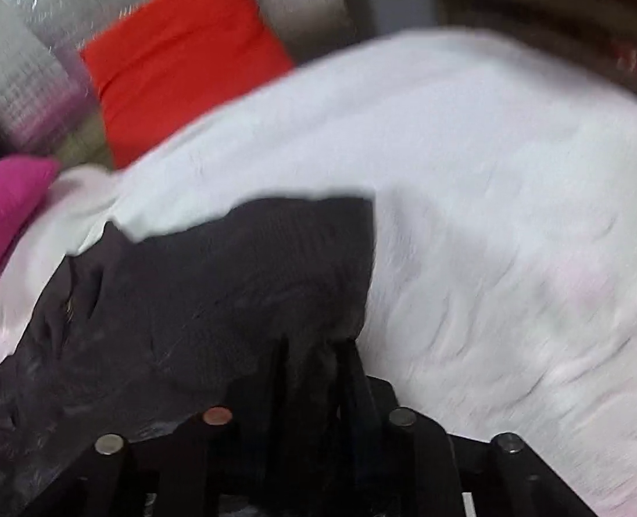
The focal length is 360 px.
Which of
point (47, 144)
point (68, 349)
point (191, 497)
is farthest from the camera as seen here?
point (47, 144)

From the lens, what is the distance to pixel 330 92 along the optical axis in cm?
39.0

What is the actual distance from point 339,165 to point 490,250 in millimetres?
147

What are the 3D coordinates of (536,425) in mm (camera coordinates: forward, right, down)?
(124, 97, 74)

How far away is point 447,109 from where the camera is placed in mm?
282

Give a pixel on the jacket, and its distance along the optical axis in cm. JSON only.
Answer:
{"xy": [206, 298], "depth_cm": 20.1}

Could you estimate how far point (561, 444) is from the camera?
0.111 m

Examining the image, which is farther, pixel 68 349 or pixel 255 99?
pixel 255 99

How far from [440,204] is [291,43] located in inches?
26.87

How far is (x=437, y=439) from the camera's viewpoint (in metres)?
0.071

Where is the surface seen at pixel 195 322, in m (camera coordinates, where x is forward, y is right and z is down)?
(0.192, -0.069, 0.036)

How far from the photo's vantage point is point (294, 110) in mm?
392

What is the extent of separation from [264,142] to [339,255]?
0.223 meters

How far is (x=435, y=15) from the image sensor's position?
2.431 ft

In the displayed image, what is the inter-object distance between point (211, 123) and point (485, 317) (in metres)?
0.439

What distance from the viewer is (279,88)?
1.523 feet

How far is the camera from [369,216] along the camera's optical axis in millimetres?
212

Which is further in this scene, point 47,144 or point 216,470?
point 47,144
